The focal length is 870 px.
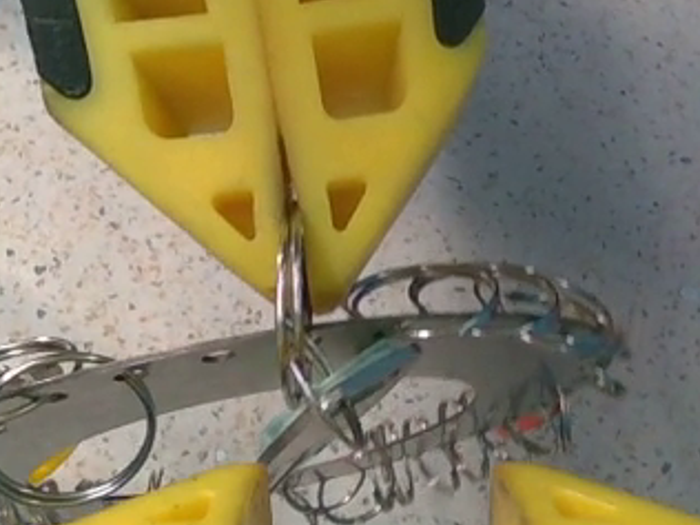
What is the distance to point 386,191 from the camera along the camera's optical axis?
103 millimetres

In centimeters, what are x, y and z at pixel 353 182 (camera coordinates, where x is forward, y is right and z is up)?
(10.2, 0.0, 1.0)

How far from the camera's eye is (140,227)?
1.067 ft

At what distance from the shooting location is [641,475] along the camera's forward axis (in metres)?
0.312

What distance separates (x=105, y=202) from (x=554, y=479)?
0.882ft

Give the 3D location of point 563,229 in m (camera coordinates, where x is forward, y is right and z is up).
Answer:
(0.350, 0.087, 0.014)

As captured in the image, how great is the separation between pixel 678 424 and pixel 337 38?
270 millimetres

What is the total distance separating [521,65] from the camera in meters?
0.383

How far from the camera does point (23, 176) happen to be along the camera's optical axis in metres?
0.327

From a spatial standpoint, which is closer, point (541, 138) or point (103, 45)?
point (103, 45)

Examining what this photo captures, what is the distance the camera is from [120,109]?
9.7 cm

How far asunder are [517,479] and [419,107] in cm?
4.2

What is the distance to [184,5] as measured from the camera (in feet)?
0.329

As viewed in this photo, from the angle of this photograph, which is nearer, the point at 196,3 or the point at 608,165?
the point at 196,3

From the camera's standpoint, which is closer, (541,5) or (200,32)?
(200,32)

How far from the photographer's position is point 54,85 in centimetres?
9.6

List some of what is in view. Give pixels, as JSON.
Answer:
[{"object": "small split ring", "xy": [293, 295]}, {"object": "keyring", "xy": [200, 373]}]

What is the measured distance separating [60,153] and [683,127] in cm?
26.5
